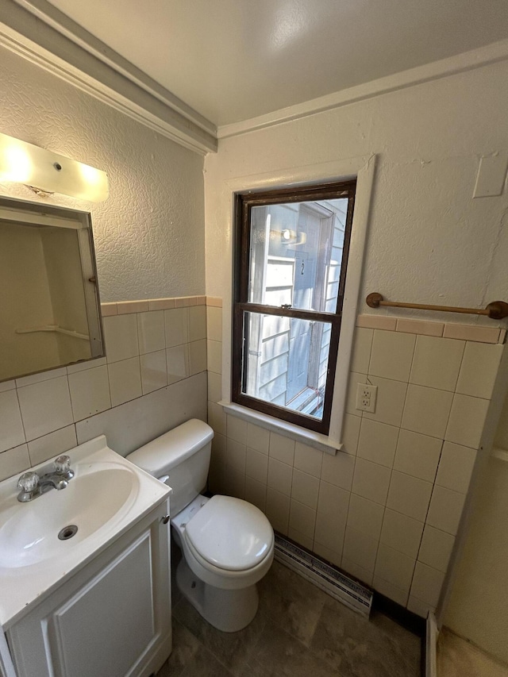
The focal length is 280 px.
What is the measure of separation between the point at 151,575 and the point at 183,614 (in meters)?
0.56

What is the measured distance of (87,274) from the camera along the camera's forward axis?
3.54 feet

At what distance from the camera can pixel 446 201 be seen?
3.15 ft

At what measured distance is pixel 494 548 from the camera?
1.09 metres

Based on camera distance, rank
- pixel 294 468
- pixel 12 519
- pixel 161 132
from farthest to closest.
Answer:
pixel 294 468 → pixel 161 132 → pixel 12 519

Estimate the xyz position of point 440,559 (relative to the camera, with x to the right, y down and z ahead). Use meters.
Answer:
(0.77, 0.91, 1.16)

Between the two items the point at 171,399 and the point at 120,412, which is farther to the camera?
the point at 171,399

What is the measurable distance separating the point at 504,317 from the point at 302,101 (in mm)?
1105

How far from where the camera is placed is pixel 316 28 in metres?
0.80

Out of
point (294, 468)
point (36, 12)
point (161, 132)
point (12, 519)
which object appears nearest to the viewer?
point (36, 12)

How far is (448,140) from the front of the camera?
0.93m

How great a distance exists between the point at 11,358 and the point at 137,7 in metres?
1.08

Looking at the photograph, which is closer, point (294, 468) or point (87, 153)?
point (87, 153)

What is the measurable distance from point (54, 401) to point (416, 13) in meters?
1.61

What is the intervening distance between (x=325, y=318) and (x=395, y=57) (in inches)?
35.3

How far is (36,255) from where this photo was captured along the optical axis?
0.97 meters

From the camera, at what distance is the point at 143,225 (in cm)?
124

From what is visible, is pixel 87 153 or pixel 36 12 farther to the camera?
pixel 87 153

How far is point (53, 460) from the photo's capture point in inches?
41.4

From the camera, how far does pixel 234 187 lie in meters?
1.38

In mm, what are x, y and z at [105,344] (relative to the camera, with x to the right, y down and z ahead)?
(-610, 23, 1161)

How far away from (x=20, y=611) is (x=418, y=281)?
1462 millimetres

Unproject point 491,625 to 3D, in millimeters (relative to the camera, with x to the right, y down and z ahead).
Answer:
(960, 1157, 1138)
